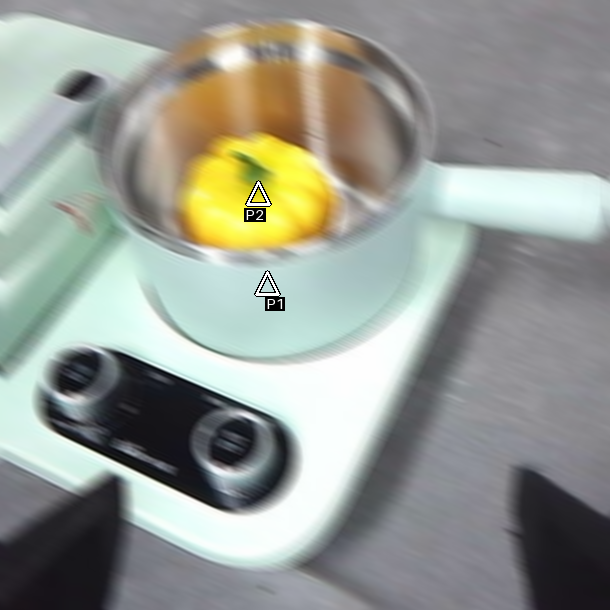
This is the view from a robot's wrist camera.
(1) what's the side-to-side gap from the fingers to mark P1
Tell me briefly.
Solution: Maybe 2.1 cm left.
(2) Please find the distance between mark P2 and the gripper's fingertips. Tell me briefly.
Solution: About 27.0 cm straight-line.
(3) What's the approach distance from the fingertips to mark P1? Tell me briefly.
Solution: Mark P1: 20.3 cm.
